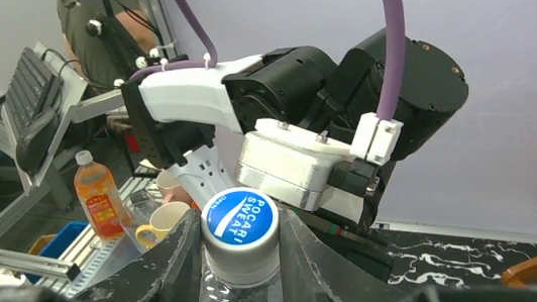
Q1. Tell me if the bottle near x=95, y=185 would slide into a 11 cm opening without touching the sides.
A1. Yep.

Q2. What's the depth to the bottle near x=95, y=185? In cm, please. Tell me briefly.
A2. The depth is 82.8 cm.

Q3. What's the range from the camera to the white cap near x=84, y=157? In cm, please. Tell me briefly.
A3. That's 82.4 cm.

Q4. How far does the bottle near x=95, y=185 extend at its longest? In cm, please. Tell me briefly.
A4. Probably 20.9 cm.

